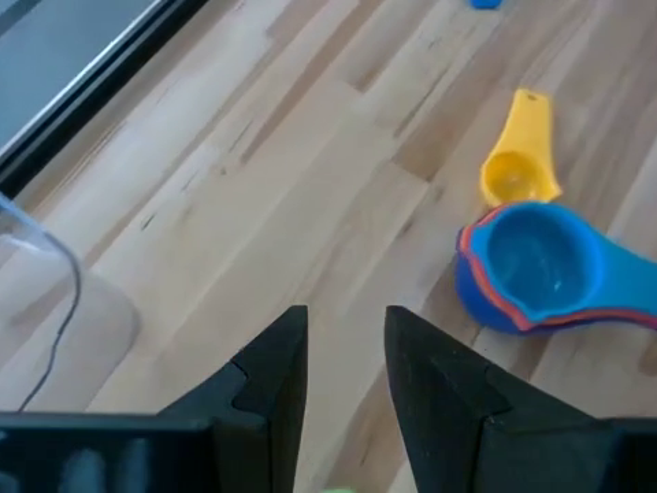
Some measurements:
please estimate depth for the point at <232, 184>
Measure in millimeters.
It's about 358 millimeters away.

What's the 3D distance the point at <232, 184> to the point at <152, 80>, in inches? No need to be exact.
It comes to 5 inches.

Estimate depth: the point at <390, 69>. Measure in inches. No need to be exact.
Roughly 16 inches from the viewpoint.

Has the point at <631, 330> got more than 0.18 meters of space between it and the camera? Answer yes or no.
Yes.

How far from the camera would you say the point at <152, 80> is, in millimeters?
392 millimeters from the camera.

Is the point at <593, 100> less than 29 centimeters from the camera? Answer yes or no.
No.

